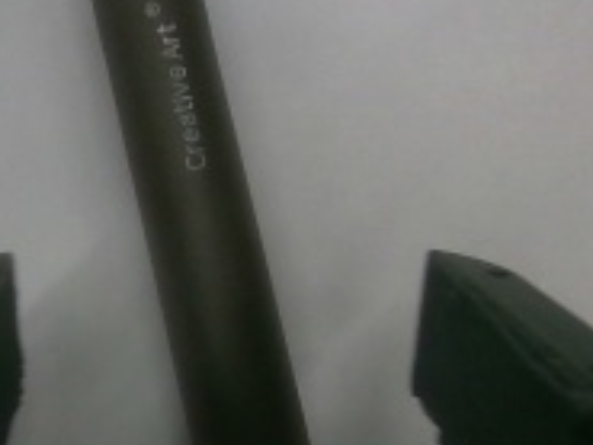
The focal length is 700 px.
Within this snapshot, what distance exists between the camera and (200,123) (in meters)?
0.110

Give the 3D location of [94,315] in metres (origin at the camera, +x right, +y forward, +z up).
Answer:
(-0.035, 0.117, -0.016)

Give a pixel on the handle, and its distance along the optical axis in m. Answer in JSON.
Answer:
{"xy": [200, 180], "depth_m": 0.109}

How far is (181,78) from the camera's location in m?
0.111

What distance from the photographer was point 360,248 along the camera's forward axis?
134mm

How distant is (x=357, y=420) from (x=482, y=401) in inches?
1.74

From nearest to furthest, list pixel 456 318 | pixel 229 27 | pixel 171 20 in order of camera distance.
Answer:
pixel 456 318 → pixel 171 20 → pixel 229 27

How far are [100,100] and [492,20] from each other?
0.080 meters

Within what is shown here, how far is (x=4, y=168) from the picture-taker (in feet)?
0.387

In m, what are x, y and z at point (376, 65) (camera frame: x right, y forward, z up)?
(0.015, 0.143, 0.030)

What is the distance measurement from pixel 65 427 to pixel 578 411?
0.257 ft

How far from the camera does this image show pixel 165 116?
10.9cm

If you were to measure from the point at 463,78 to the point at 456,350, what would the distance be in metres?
0.073

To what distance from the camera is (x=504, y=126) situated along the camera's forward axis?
14.8 centimetres

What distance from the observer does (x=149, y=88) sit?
11.0 centimetres

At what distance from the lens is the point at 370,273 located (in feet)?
0.437

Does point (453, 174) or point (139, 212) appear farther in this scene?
point (453, 174)
